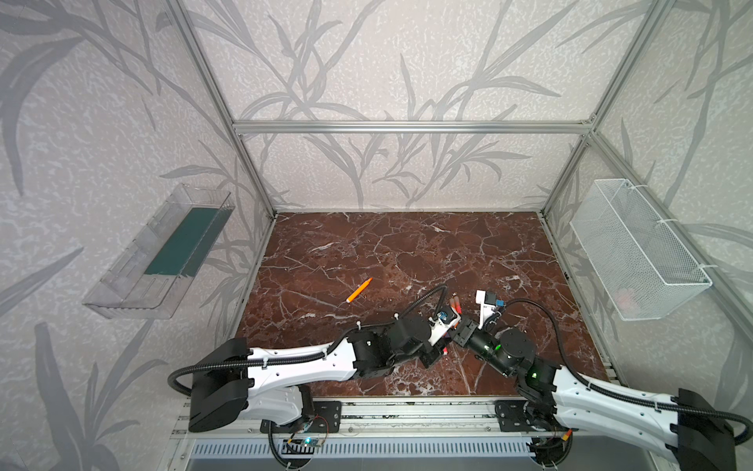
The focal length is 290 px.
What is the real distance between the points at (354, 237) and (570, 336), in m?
0.809
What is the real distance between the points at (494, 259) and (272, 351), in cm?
84.7
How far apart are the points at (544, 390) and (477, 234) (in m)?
0.672
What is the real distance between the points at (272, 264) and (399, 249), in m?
0.475
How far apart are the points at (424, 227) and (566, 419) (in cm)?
75.8
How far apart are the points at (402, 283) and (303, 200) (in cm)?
57.4
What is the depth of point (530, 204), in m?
1.269
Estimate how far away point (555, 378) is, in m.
0.579
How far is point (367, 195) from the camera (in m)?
1.225
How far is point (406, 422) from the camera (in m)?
0.747
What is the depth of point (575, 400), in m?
0.551
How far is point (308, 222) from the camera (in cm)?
120.4
